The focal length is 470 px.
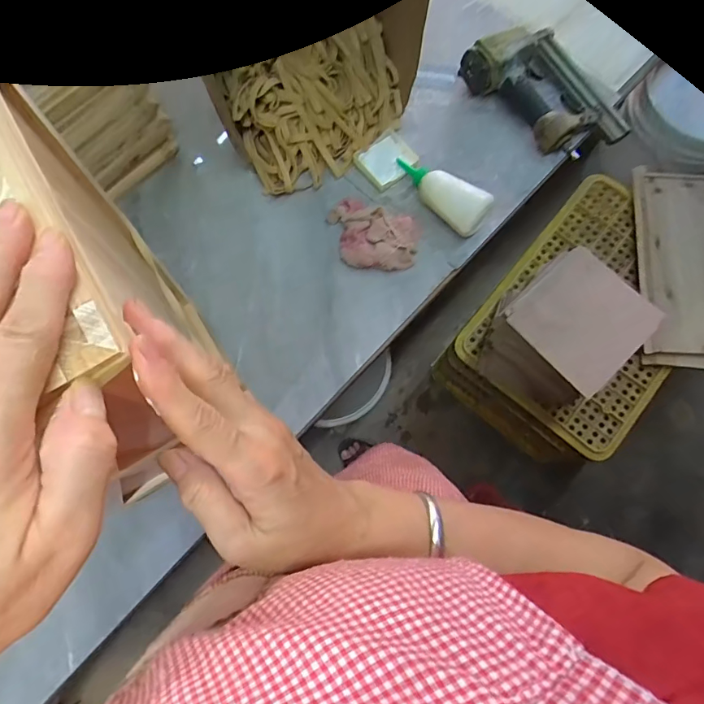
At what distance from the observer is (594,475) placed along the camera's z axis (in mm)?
1134

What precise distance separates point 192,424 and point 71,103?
527mm

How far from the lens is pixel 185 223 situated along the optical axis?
0.71 m

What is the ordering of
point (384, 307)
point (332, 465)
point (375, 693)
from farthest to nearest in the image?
point (332, 465) → point (384, 307) → point (375, 693)

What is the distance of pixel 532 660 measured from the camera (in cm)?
16.5

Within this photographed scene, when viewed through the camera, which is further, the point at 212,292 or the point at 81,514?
the point at 212,292

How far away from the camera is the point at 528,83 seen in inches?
26.70

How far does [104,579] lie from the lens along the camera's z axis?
589 mm

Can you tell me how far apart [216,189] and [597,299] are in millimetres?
610

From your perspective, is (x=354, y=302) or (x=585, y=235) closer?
(x=354, y=302)

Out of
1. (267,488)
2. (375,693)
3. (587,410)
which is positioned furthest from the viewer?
(587,410)

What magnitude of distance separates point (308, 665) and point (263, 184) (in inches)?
25.38

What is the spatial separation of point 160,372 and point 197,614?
6.80 inches

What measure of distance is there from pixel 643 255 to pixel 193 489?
1.09 meters

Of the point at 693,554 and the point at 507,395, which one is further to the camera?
the point at 693,554

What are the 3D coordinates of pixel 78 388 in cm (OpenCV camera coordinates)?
(-11.0, 1.5, 19.0)

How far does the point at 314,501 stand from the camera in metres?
0.26

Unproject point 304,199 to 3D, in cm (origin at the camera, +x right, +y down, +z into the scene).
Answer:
(-7.1, -22.6, 70.4)

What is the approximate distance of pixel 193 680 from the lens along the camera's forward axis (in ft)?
0.59

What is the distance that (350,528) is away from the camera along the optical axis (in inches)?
10.67

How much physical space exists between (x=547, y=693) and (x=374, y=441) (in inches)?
43.74

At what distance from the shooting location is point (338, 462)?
4.052 feet

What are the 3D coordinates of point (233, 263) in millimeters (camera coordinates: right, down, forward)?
(-171, -128, 685)
